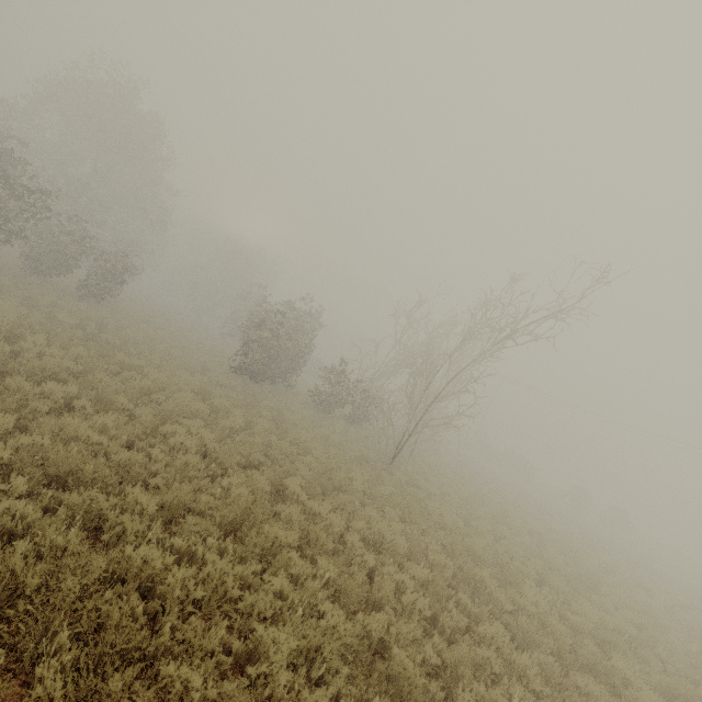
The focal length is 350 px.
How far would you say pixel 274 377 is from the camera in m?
24.3

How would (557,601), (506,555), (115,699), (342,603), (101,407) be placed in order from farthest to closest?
(506,555) > (557,601) > (101,407) > (342,603) > (115,699)

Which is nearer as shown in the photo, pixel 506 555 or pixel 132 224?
pixel 506 555

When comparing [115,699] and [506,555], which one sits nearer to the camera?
[115,699]

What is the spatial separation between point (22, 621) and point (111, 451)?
12.2ft

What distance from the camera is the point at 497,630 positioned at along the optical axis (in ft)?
21.6

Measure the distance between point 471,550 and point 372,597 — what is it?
539 cm

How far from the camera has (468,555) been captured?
10.6 metres

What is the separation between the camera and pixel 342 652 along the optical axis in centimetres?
493

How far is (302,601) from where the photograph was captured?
5461mm

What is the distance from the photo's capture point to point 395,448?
17797 mm

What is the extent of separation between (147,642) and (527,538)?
15465 mm

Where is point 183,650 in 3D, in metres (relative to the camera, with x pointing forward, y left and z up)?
(3.96, 1.89, -3.39)

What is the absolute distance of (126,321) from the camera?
2159cm

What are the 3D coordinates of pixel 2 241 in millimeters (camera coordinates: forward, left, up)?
(16812, 16681, 5228)

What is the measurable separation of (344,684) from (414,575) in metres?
4.10

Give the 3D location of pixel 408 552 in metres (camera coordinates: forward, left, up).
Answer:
(8.31, -1.36, -4.77)

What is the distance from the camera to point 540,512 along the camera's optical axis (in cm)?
2433

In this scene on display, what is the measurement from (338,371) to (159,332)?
11809mm

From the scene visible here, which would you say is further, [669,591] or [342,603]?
[669,591]

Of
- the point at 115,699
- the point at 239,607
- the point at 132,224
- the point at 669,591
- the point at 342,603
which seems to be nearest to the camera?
the point at 115,699

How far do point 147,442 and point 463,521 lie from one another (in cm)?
1199

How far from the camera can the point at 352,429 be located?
69.5 feet
